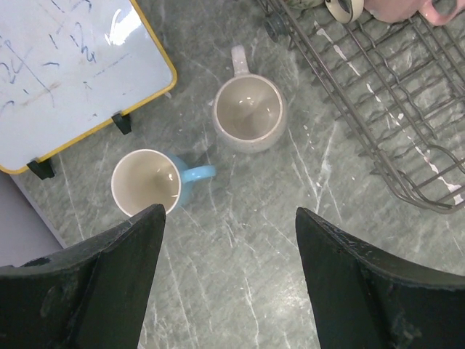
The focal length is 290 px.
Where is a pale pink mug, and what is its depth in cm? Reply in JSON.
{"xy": [389, 11], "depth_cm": 34.6}
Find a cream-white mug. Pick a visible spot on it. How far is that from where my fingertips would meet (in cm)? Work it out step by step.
Where the fingertips would meet: at (234, 212), depth ≈ 14.9 cm
Cream-white mug: at (249, 105), depth ≈ 39.9 cm
Forward = object depth − fingertip depth = 39.9 − 14.9 = 25.0 cm
Right of the fingertips ≈ 2.4 cm
Down from the fingertips ≈ -11.8 cm
Straight-line distance = √(forward² + right² + down²) = √(25.0² + 2.4² + (-11.8)²) = 27.7 cm
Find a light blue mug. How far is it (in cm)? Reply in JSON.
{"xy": [149, 177], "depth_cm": 42.5}
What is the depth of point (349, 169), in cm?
39.7
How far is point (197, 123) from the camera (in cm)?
41.8
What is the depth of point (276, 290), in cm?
41.7
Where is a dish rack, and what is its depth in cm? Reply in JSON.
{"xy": [394, 81], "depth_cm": 38.1}
